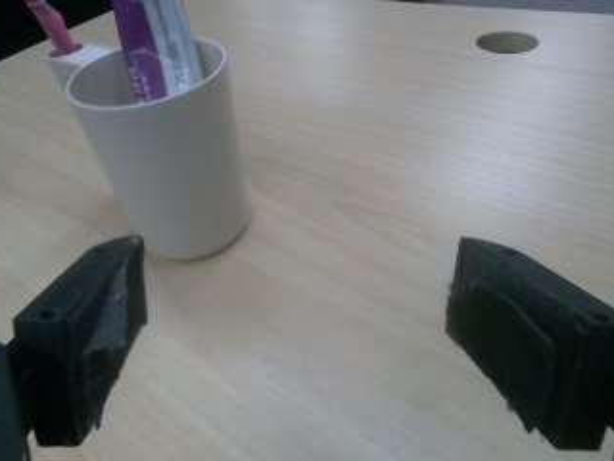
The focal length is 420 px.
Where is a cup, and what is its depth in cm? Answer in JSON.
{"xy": [164, 141], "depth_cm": 18.2}
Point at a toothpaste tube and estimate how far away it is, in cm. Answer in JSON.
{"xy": [158, 47], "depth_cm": 20.5}
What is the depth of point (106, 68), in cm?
21.6
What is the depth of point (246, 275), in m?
0.225
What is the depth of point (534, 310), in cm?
7.3
